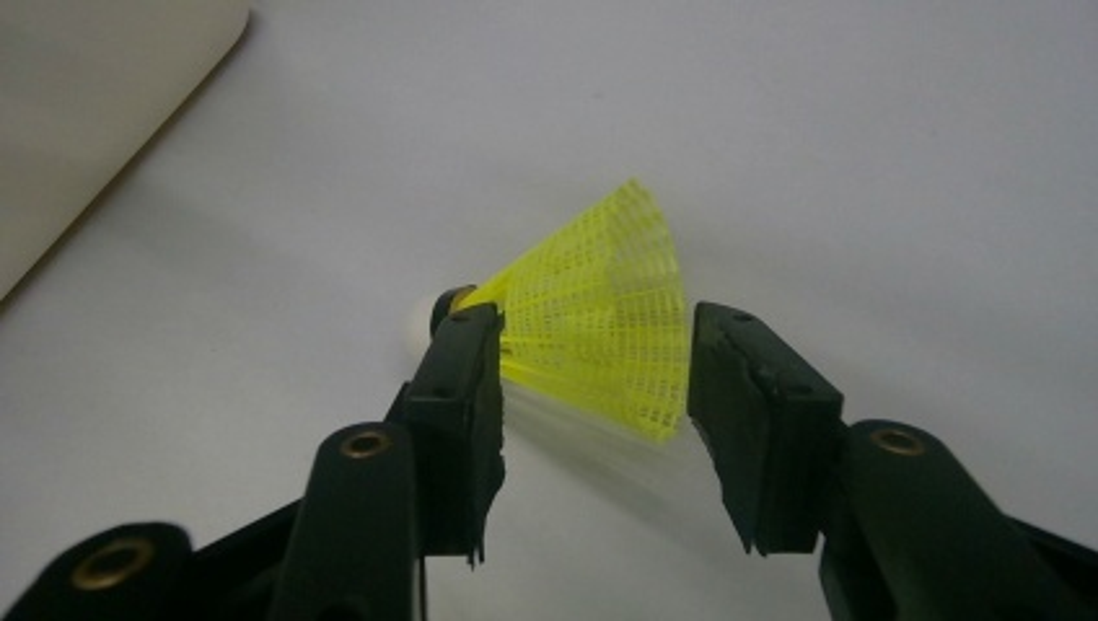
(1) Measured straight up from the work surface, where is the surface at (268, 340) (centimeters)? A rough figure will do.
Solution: 0
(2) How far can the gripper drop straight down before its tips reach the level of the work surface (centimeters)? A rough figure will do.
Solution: 6
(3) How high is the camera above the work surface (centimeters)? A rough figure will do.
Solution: 17
